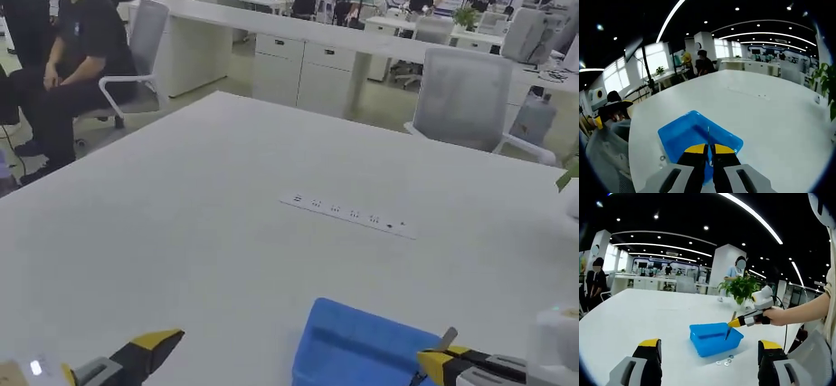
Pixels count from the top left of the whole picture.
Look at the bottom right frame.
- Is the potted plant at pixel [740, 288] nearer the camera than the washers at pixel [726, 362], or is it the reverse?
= washers
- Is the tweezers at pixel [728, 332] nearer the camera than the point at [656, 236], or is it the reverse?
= tweezers at pixel [728, 332]
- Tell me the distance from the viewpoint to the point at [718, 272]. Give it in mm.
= 3410
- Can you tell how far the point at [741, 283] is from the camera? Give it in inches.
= 29.2
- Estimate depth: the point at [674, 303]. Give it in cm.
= 68.7
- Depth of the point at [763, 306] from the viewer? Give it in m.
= 0.263
